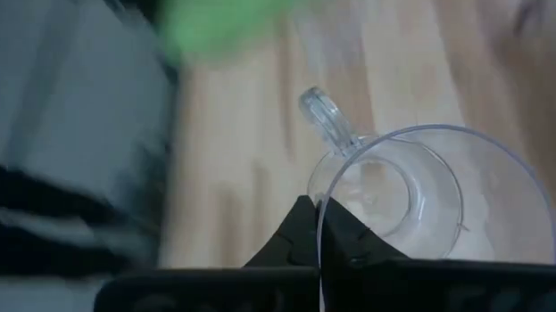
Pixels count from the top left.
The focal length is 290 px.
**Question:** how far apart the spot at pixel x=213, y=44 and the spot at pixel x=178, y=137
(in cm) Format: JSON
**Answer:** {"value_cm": 11.7}

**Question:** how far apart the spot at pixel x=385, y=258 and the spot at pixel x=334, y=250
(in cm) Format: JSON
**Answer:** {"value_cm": 1.5}

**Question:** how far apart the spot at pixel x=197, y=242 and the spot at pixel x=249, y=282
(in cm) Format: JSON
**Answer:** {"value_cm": 26.2}

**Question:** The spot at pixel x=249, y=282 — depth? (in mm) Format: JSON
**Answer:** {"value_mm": 35}

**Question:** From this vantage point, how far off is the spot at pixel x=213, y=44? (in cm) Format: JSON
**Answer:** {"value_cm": 33.6}

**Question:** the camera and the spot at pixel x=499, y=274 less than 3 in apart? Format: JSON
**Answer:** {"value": true}

